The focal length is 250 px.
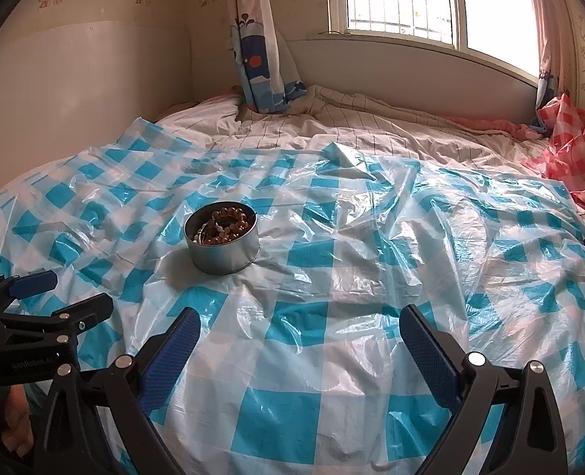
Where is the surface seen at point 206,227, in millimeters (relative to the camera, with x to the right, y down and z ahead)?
(-119, -14, 326)

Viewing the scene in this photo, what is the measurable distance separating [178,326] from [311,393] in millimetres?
114

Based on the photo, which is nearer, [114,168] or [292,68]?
[114,168]

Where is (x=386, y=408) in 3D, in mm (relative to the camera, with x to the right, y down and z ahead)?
(66, 121, 134)

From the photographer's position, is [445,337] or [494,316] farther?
[494,316]

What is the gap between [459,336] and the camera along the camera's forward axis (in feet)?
0.53

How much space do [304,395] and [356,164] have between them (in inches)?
20.04

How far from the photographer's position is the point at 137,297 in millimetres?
252

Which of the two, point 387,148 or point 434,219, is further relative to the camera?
point 387,148

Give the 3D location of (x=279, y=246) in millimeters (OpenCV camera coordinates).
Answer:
(-17, 12, 332)

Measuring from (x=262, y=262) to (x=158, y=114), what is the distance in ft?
3.47

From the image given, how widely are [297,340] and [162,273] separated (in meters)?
0.19

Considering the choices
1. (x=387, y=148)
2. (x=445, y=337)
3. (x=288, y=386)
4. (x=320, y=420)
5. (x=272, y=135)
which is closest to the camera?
(x=445, y=337)

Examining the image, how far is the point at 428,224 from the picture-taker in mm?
315

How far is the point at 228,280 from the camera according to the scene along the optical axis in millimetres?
285

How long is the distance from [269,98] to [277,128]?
0.697ft

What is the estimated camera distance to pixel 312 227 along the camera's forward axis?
0.37 meters

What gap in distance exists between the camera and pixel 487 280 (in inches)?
8.93

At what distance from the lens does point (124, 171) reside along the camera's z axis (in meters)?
0.48

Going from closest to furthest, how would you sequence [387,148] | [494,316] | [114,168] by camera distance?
[494,316] → [114,168] → [387,148]

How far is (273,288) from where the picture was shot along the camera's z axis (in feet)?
0.88

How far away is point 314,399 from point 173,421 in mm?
110

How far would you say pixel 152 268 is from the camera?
279 mm
